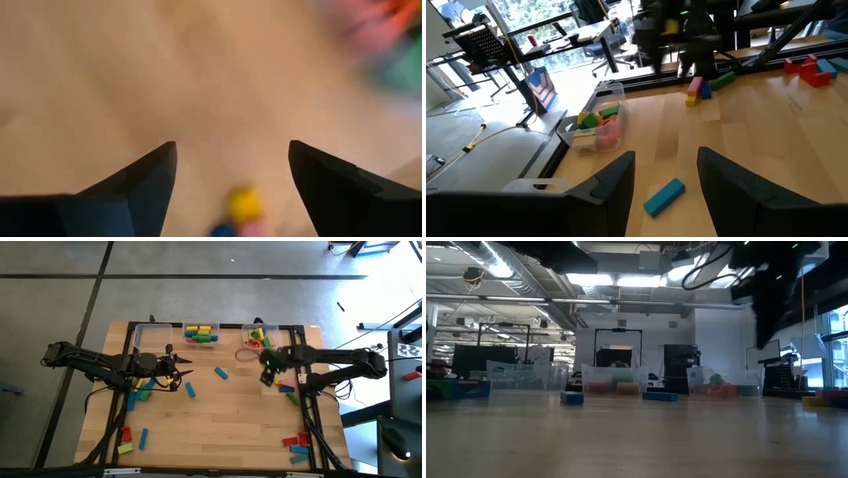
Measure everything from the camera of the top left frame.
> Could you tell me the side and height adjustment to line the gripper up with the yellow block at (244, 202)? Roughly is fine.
Right 2 cm, down 10 cm.
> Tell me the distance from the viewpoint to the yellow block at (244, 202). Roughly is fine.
About 21 cm.
